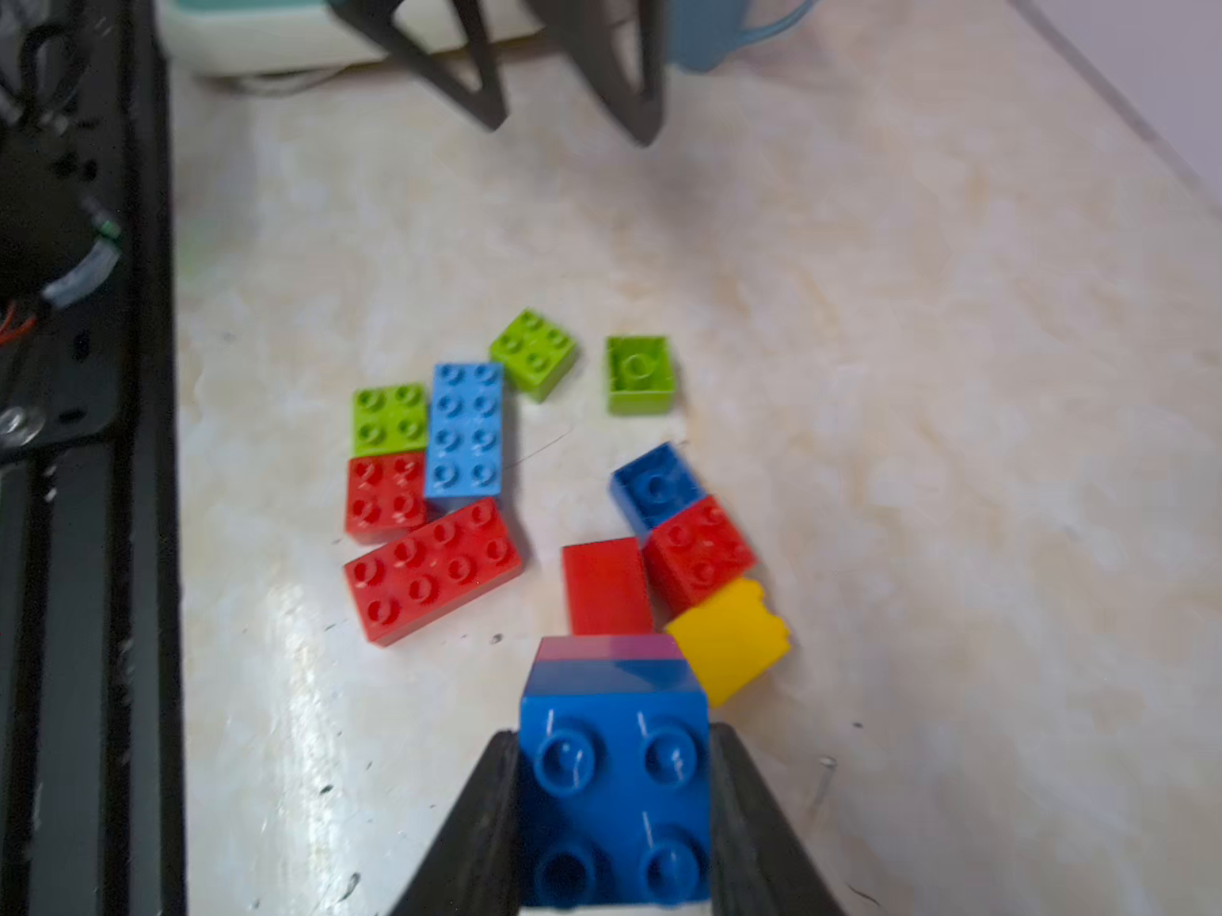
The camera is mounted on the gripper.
<question>Could you tell me whether the lime brick at (537, 351) would fit into a gap 0.6 inches wide? Format: JSON</question>
<answer>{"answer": false}</answer>
<question>Which is more close to camera, the lime brick at (537, 351) or the red square at (606, 575)? Format: JSON</question>
<answer>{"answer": "red square"}</answer>
